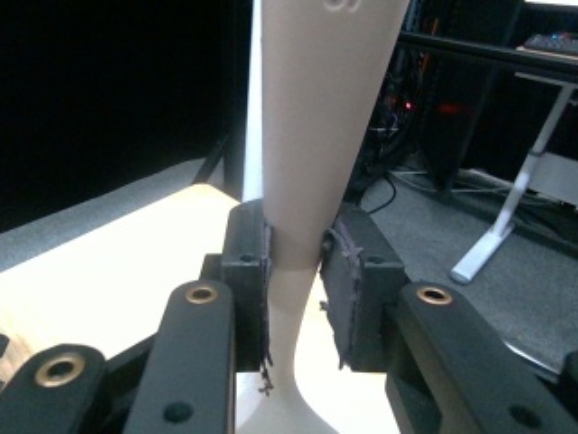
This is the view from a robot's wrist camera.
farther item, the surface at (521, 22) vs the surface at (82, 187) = surface at (521, 22)
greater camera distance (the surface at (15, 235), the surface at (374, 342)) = surface at (15, 235)
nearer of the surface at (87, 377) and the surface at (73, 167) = surface at (87, 377)
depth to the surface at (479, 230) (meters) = 1.78
